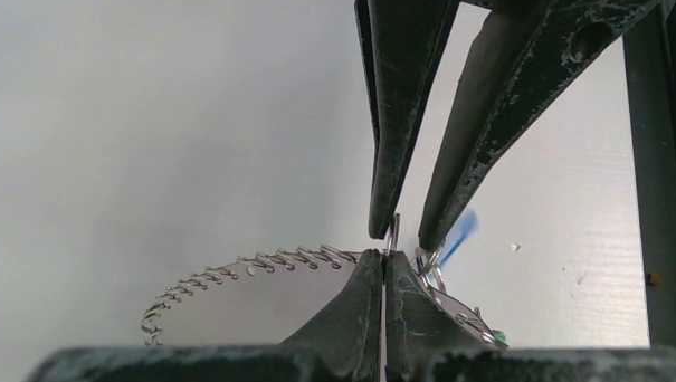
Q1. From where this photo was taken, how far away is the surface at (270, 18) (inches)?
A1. Roughly 14.8 in

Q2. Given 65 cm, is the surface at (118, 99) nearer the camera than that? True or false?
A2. True

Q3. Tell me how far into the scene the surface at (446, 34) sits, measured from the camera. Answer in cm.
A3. Roughly 10.0 cm

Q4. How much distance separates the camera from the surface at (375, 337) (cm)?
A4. Roughly 8.3 cm

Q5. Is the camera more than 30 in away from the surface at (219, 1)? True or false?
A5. False

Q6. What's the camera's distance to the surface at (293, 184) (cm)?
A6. Roughly 30.7 cm

